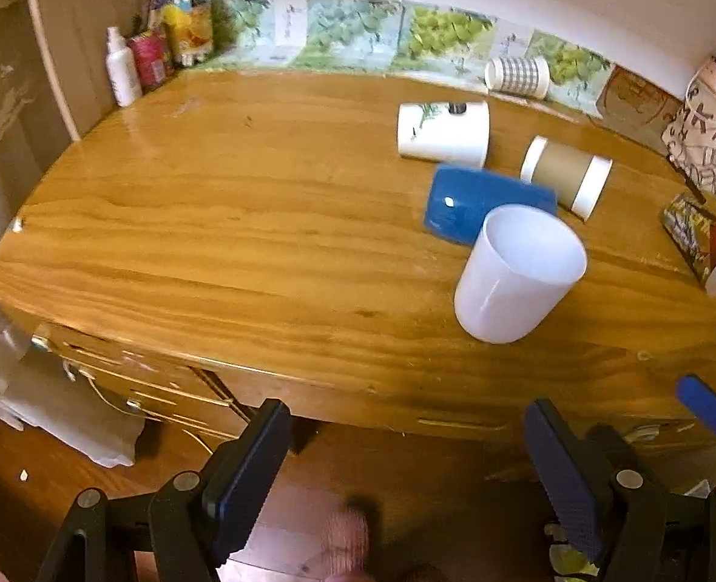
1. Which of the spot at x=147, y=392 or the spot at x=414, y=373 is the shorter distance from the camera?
The spot at x=414, y=373
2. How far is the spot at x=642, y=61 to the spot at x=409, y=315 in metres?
0.608 m
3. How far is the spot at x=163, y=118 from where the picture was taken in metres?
0.411 m
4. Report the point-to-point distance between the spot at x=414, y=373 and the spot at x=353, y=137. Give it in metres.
0.266 m
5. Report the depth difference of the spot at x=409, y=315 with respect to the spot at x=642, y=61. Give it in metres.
-0.132 m
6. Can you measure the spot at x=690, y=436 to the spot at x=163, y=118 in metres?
0.741 m
